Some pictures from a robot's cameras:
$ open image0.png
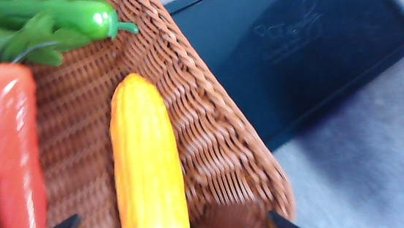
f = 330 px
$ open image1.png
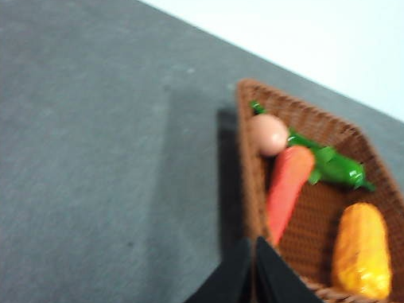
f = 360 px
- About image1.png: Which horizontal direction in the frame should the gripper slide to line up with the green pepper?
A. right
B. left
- A
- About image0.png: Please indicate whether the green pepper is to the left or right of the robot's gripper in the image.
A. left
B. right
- A
